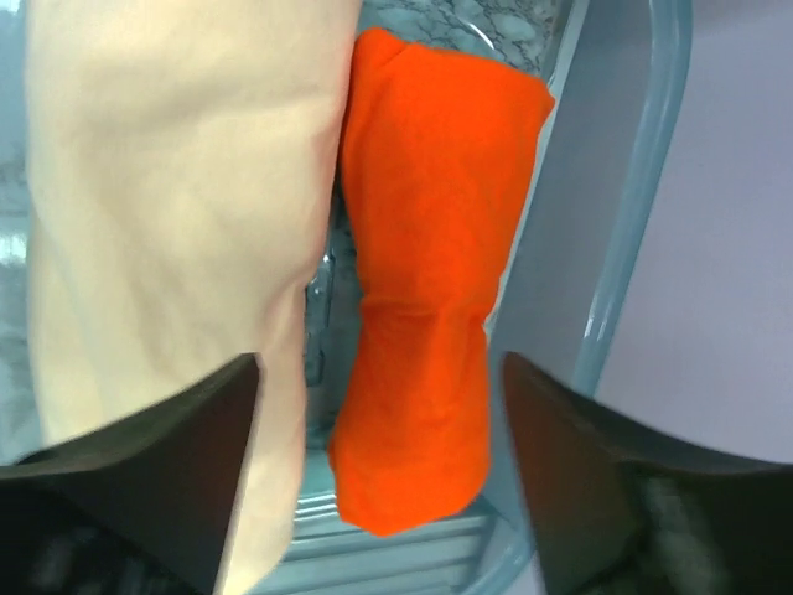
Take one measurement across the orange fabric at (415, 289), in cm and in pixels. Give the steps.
Actual size ≈ 21.9 cm
Edges: (373, 534), (457, 53)
Size in pixels = √((457 - 373)² + (534 - 53)²) = 488 px
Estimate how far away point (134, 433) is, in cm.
8.8
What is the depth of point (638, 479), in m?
0.063
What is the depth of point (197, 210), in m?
0.163
